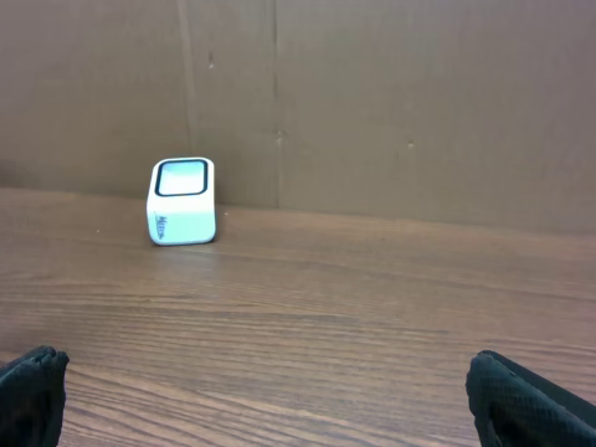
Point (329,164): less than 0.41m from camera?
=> No
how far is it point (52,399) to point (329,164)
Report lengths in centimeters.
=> Best guess: 55.2cm.
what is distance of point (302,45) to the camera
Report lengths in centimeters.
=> Roughly 55.1cm.
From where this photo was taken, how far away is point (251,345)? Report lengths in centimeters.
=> Close to 37.0cm.
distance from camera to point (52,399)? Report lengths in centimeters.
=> 8.7cm from the camera.
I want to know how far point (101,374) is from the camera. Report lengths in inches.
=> Close to 13.2in.
